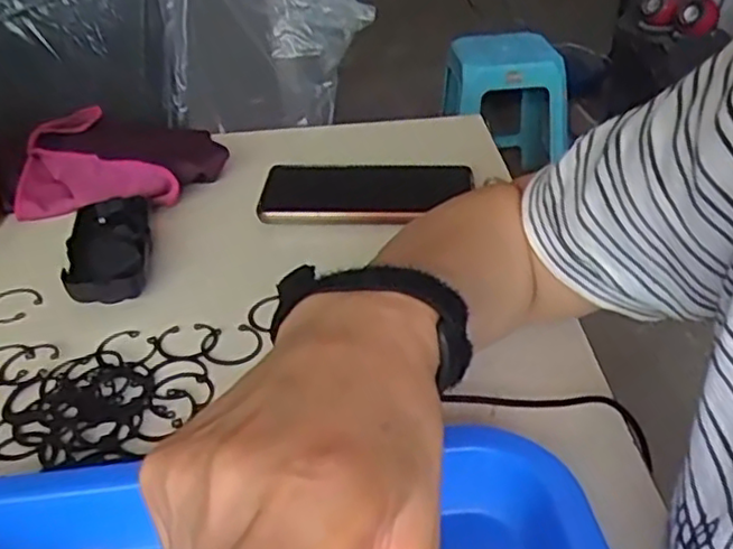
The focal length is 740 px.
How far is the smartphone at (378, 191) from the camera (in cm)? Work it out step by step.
Edge pixels: (263, 187), (471, 189)
Real size across the view ≈ 16.5 cm
Apparent size = √((471 − 263)² + (189 − 187)²) = 208 px
Distance = focal length × real size ÷ apparent size = 740 × 16.5 ÷ 208 = 58.7 cm
